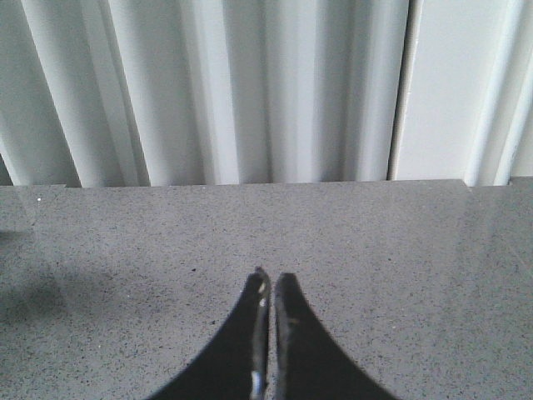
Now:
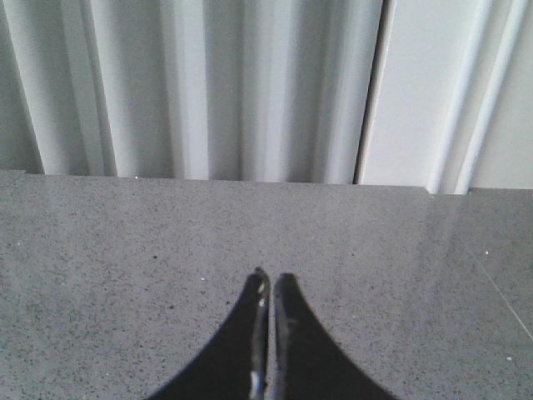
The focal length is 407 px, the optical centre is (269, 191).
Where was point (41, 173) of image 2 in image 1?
[80, 187]
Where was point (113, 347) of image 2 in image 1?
[161, 366]
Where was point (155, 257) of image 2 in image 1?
[194, 269]
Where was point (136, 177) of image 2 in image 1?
[170, 185]
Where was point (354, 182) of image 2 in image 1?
[387, 179]
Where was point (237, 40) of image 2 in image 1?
[261, 45]
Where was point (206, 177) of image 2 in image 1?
[237, 182]
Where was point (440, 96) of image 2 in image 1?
[475, 86]
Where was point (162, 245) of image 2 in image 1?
[200, 257]
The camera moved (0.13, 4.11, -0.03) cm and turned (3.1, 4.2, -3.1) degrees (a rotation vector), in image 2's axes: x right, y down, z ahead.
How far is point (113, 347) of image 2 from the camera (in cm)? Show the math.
Same point in image 1: (161, 366)
Lens distortion: small
With the camera's turn undone = (161, 366) rotated by (-3.1, -4.2, 3.1) degrees = (115, 390)
Shift in y = 390 - 347 = 43 px
Pixels from centre = 390 - 191 = 199 px
Depth = (focal length * move down - pixels from centre * move ahead) / shift = (407 * 4.11 - 199 * (-0.03)) / 43 = (1672.77 - (-5.97)) / 43 = 1678.74 / 43 = 39.0 cm
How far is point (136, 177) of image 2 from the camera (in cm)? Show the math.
Same point in image 1: (170, 185)
Lens distortion: small
With the camera's turn undone = (170, 185) rotated by (-3.1, -4.2, 3.1) degrees = (138, 201)
Shift in y = 201 - 177 = 24 px
Pixels from centre = 201 - 191 = 10 px
Depth = (focal length * move down - pixels from centre * move ahead) / shift = (407 * 4.11 - 10 * (-0.03)) / 24 = (1672.77 - (-0.3)) / 24 = 1673.07 / 24 = 69.7 cm
